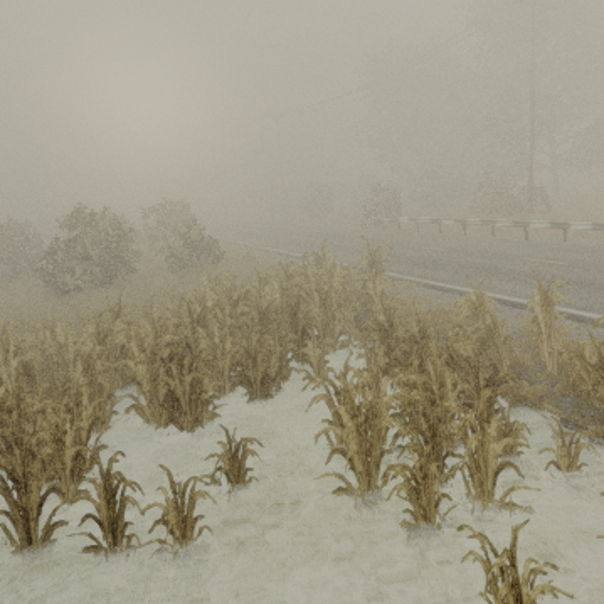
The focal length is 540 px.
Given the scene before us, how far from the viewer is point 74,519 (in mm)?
8150

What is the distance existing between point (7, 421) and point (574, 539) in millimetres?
7781

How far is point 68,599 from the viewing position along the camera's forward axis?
267 inches

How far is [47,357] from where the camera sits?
11.9 metres

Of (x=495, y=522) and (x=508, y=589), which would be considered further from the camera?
(x=495, y=522)

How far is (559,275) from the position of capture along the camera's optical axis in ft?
48.1

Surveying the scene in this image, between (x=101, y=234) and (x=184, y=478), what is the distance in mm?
16182

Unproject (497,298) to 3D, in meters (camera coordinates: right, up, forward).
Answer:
(5.09, 0.15, 13.74)

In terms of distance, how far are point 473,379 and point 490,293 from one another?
21.0 ft

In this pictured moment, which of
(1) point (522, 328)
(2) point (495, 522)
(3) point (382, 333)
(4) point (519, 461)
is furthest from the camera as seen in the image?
(1) point (522, 328)

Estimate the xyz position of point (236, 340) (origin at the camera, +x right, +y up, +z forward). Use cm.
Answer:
(-137, -75, 1188)

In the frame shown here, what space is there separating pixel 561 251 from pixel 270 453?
1352cm

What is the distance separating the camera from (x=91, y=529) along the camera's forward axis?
7926 mm

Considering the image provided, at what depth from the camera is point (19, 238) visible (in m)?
29.5

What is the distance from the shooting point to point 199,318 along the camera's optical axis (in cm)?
1155

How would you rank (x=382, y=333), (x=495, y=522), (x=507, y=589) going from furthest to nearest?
(x=382, y=333)
(x=495, y=522)
(x=507, y=589)

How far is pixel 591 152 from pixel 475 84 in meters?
11.2

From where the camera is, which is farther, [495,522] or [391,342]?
[391,342]

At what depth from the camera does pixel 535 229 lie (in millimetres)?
24482

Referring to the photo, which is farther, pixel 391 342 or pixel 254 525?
pixel 391 342

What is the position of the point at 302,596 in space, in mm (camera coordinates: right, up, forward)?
(32, -3192, 6441)

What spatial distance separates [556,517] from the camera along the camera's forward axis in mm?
6960
